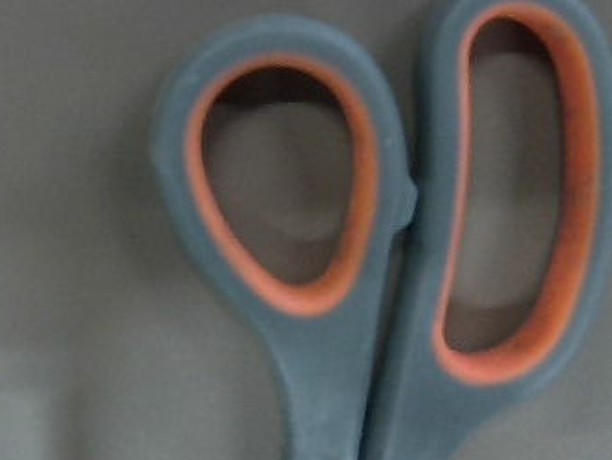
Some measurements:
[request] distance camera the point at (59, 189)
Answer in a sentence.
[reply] I'd say 0.139 m.
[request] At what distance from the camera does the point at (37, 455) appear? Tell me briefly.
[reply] Maybe 0.149 m.
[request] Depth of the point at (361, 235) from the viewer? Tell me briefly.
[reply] 0.144 m from the camera.
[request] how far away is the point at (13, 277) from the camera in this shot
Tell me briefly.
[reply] Estimated at 0.141 m.
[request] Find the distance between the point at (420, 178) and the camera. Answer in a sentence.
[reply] The point at (420, 178) sits about 0.147 m away.
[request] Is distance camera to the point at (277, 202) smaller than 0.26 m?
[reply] Yep.
